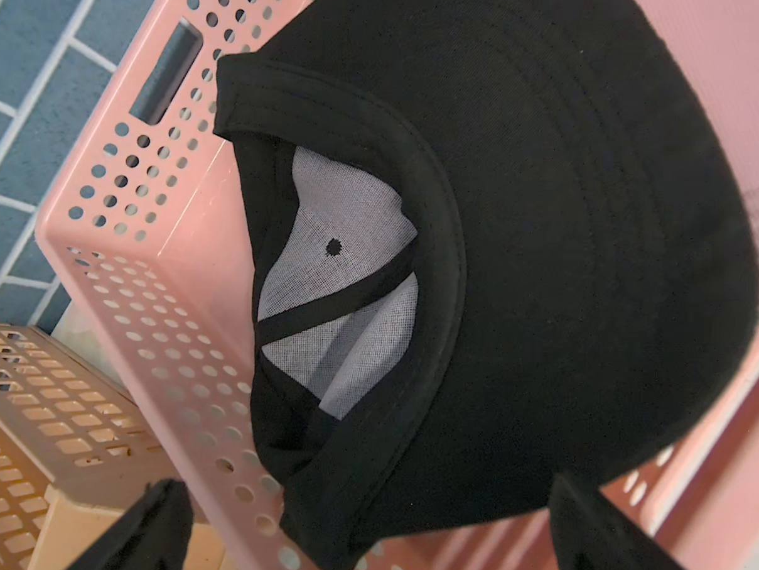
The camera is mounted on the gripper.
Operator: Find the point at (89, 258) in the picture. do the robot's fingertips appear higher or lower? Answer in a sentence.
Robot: The robot's fingertips are lower in the picture.
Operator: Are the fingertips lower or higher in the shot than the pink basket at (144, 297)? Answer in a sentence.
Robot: In the shot, the fingertips appear lower than the pink basket at (144, 297).
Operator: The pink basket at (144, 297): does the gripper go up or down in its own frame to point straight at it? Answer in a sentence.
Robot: In the tool frame, pointing straight at the pink basket at (144, 297) requires the gripper to move down.
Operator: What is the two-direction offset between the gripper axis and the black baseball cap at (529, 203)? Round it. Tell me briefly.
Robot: 4 centimeters right and 5 centimeters up, then it's aligned.
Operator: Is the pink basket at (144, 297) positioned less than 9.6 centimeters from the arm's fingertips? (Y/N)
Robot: N
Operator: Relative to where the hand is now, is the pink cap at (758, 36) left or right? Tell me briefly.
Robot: Right!
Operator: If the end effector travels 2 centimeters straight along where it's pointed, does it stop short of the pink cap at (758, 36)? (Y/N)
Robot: Y
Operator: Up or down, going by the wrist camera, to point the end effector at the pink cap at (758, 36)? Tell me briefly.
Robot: Up.
